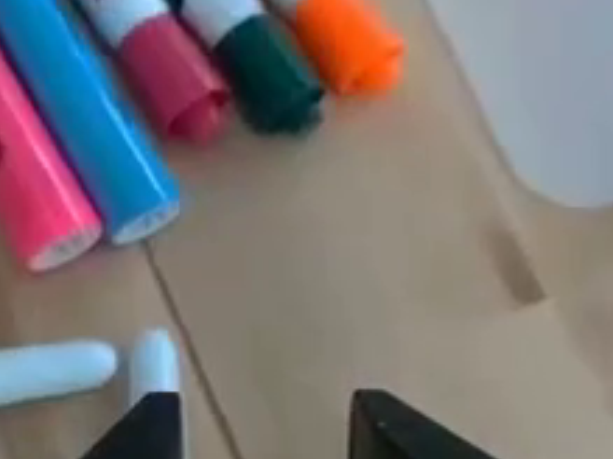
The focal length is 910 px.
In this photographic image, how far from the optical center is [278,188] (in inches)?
8.51

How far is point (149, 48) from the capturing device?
0.204 m

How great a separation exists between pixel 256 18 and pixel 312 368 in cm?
8.1

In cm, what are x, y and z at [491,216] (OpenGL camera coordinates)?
(4.4, 0.3, -22.9)

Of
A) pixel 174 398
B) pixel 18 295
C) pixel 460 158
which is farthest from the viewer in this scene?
pixel 460 158

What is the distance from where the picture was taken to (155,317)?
196mm

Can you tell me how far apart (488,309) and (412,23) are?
77mm

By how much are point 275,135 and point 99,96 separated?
0.046 metres

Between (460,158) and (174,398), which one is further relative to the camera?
(460,158)

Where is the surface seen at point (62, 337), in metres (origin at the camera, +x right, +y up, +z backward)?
(-0.052, -0.023, -0.188)

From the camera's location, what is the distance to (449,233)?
225 millimetres

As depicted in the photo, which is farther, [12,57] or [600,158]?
[600,158]

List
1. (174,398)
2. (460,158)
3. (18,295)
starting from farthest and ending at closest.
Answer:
(460,158) > (18,295) > (174,398)

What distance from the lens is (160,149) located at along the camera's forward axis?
0.211 m

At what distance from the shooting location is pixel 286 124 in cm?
21.2

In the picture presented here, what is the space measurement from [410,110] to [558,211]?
4.4cm

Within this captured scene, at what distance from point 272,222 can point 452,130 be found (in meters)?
0.055

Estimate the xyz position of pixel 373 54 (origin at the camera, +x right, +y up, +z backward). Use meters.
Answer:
(0.015, 0.041, -0.220)

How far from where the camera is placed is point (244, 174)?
0.705 feet

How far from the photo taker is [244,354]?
0.199m

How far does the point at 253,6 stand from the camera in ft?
0.704

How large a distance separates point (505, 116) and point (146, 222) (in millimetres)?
98

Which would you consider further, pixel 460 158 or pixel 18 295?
pixel 460 158
